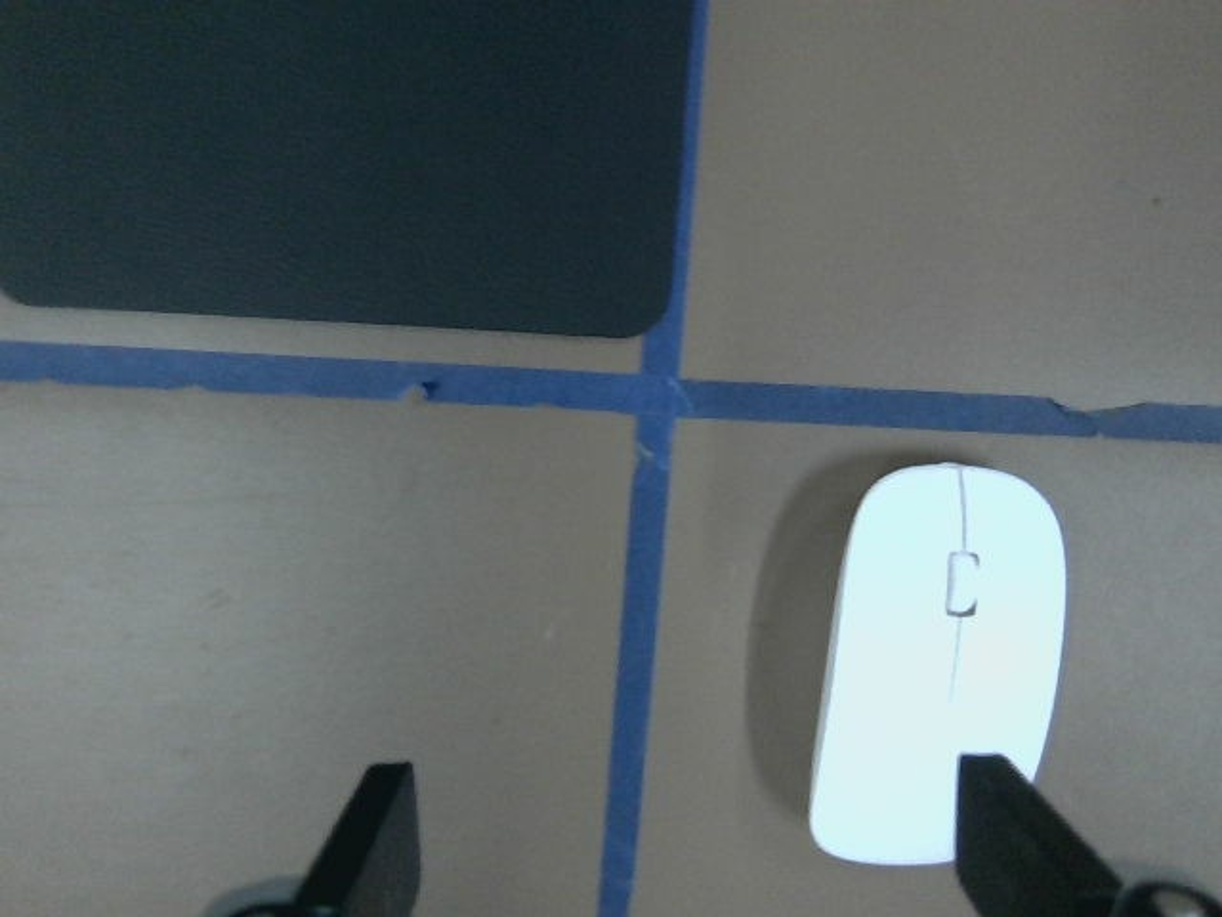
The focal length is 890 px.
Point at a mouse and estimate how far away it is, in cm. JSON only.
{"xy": [948, 619], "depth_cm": 22.0}
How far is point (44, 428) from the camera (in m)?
0.223
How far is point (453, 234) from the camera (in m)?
0.216
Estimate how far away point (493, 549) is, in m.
0.234
